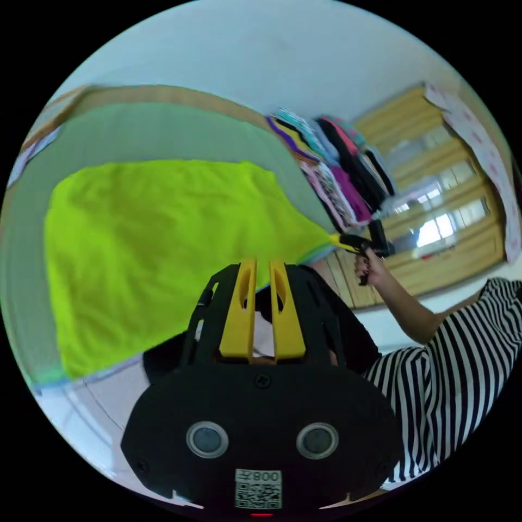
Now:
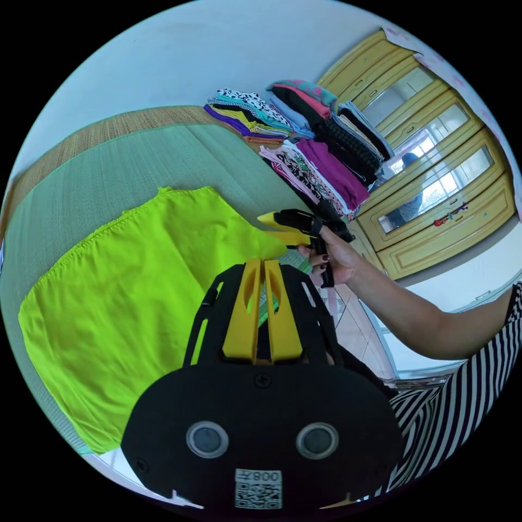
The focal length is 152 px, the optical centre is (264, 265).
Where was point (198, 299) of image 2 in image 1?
[266, 231]
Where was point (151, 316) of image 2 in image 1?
[234, 227]
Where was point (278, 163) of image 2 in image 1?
[313, 178]
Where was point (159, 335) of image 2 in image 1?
[237, 241]
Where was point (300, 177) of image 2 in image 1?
[326, 191]
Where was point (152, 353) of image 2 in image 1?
[227, 251]
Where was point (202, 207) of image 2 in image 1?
[269, 184]
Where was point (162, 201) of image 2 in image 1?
[247, 168]
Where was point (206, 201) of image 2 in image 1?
[271, 181]
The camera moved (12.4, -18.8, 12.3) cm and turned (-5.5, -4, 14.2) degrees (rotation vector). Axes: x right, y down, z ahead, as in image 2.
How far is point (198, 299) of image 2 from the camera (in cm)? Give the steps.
In image 1: (266, 231)
Lens distortion: small
Without the rotation = (266, 231) rotated by (5.5, 4, -14.2) degrees = (266, 215)
Disparity in y = 215 - 299 = -84 px
Pixels from centre = 215 - 265 = -50 px
Depth = (focal length × move down - pixels from centre × move ahead) / disparity = (152 × (-18.8) - (-50) × 12.3) / (-84) = (-2857.6 - (-615)) / (-84) = -2242.6 / (-84) = 26.7 cm
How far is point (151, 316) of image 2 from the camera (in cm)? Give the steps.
In image 1: (234, 227)
Lens distortion: too large to triangulate
Depth by eye ≈ 20.8 cm
